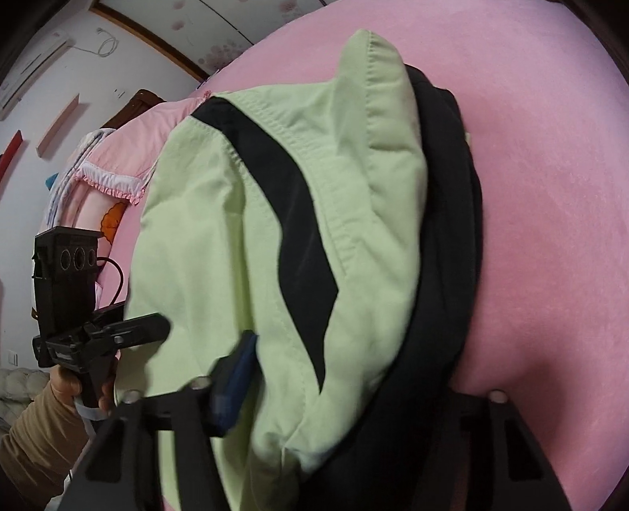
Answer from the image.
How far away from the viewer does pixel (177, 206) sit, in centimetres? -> 14.9 centimetres
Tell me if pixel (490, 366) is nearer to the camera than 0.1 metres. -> Yep
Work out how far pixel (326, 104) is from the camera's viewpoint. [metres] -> 0.118 metres
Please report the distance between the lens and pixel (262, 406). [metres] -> 0.086 metres
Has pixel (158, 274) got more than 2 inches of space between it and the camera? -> Yep
